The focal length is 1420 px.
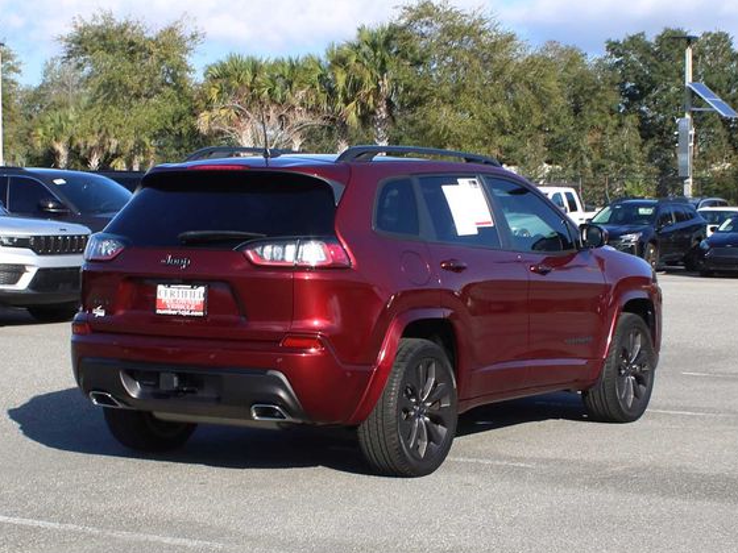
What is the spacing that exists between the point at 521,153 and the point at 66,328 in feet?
122

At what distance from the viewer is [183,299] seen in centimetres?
760

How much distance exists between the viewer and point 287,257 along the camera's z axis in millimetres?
7391

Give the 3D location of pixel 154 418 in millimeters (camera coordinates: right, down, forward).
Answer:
(-1292, 855, 8585)

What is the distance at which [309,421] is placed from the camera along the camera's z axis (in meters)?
7.44

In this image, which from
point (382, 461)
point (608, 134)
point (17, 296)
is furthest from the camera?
point (608, 134)

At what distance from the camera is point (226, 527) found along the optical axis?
22.1 feet

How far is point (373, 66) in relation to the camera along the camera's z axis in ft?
160

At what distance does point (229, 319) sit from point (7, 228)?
9.15 m

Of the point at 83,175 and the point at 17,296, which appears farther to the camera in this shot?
the point at 83,175

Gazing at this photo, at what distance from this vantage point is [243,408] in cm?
745

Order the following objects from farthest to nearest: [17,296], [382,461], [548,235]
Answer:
1. [17,296]
2. [548,235]
3. [382,461]

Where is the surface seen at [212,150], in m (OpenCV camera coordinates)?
(-1.11, -0.89, 10.07)

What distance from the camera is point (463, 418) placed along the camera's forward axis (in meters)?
10.2

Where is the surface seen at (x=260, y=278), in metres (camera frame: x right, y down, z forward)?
(-0.56, 0.01, 7.38)

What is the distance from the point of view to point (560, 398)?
11.3 meters

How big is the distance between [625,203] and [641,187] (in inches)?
924

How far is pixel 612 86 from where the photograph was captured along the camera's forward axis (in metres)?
79.5

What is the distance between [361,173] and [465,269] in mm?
900

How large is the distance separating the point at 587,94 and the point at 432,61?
2975cm

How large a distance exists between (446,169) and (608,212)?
2493 centimetres

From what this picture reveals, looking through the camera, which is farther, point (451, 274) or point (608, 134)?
point (608, 134)
